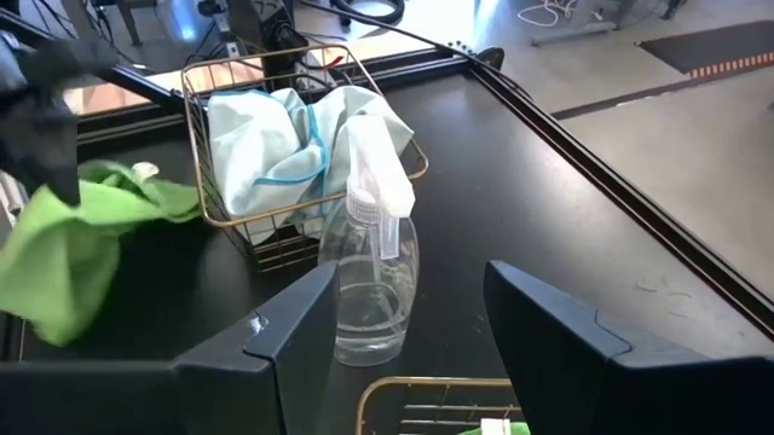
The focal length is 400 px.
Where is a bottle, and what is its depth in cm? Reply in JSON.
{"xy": [367, 300], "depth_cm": 30.7}
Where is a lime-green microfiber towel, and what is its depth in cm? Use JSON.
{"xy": [61, 253], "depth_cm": 32.9}
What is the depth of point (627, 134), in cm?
212.8
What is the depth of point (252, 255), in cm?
45.1
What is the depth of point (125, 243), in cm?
46.7
